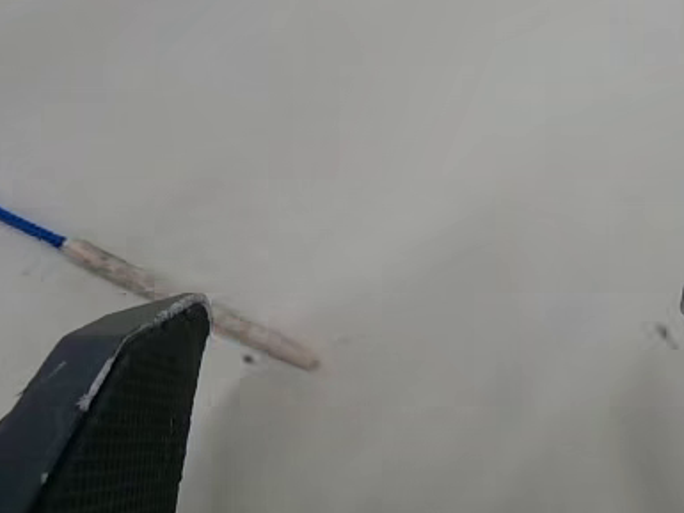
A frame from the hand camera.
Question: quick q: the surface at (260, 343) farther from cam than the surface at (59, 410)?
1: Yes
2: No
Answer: 1

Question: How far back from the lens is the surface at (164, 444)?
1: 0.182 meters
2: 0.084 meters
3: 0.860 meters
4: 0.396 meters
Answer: 2

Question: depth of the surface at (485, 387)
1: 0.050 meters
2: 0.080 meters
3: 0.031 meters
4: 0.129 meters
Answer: 4

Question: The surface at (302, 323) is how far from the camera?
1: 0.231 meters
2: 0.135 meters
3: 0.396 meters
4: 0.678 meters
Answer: 2

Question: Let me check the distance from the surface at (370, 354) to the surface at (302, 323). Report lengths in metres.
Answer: 0.014 meters

